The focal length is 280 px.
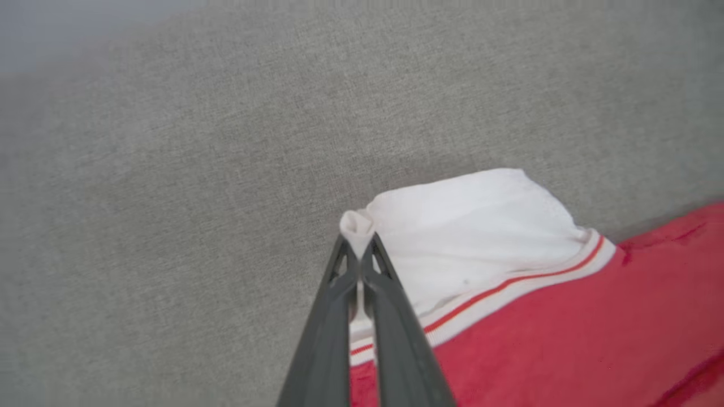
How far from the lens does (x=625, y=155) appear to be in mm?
177

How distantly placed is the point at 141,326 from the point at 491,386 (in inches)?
8.50

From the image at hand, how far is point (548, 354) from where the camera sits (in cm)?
15.9

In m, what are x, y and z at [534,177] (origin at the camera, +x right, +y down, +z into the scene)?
(0.109, -0.009, 0.175)

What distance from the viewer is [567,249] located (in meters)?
0.16

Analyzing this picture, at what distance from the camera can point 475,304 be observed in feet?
0.52

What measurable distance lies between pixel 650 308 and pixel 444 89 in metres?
0.19

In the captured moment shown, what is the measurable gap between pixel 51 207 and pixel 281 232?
0.534ft

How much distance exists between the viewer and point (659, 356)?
0.16 meters

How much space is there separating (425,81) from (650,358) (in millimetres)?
227

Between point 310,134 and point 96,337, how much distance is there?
191 millimetres

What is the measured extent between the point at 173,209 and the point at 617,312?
0.28 metres

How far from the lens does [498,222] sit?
0.510 feet

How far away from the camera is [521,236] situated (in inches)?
6.20

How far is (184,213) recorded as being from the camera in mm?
176

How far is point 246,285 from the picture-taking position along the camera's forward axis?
0.17 metres

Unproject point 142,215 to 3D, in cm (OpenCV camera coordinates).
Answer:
(-14.1, 1.5, 17.6)

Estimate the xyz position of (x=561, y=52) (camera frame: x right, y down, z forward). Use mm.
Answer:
(137, -96, 188)
